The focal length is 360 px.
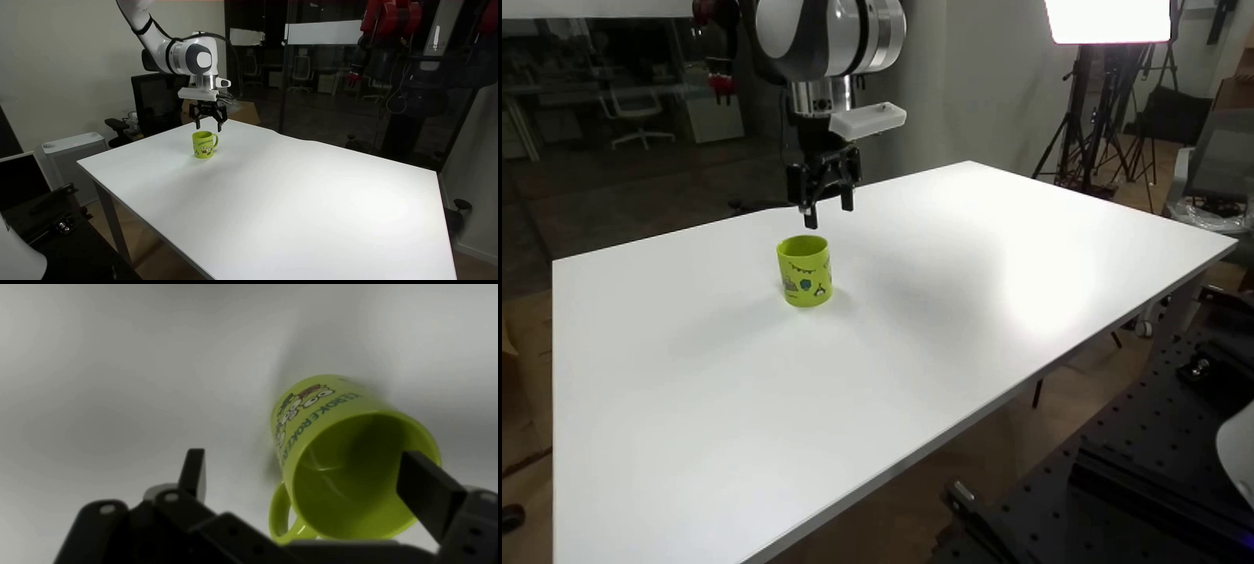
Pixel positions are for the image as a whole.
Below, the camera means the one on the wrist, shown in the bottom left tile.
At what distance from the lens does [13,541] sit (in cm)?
31.9

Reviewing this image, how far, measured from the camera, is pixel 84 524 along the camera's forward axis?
0.100 m

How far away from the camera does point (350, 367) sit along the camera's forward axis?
0.926ft

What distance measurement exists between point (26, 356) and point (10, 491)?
0.120m

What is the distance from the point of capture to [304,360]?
27.8 centimetres

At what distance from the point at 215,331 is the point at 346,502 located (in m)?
0.156

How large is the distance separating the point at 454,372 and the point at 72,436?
0.308 meters

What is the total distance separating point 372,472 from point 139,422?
183 mm

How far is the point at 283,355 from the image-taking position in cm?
27.6

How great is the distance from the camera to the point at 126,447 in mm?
294

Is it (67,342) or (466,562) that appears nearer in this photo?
(466,562)

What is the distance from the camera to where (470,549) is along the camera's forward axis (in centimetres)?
8.8

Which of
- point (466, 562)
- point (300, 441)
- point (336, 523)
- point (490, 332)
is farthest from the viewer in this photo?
point (490, 332)

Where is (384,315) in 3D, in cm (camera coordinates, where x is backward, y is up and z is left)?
(-27.0, 8.1, -10.0)

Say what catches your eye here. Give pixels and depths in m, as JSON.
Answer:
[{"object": "mug", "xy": [328, 424], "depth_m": 0.192}]

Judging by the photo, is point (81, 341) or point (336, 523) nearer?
point (336, 523)

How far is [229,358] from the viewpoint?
0.899ft

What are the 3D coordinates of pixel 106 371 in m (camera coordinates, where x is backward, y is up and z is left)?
(-0.271, 0.041, 0.109)
